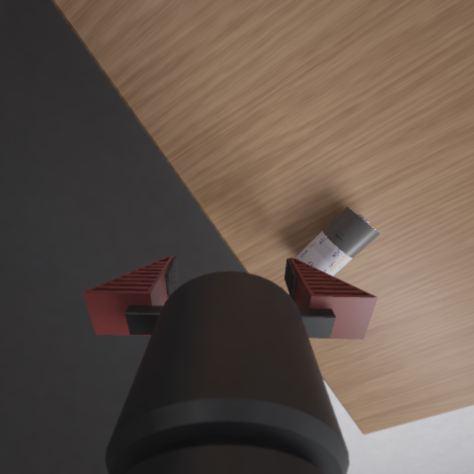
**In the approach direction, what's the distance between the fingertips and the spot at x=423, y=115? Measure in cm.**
Still 2.0 cm.

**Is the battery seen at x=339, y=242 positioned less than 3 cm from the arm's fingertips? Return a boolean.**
false

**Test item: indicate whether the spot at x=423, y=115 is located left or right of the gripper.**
Right, I think.

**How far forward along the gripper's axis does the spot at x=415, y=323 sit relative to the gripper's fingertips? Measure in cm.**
2.4 cm forward.

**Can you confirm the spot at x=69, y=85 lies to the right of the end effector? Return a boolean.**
false

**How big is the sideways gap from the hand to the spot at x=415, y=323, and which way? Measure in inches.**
6.3 in to the right, more or less.

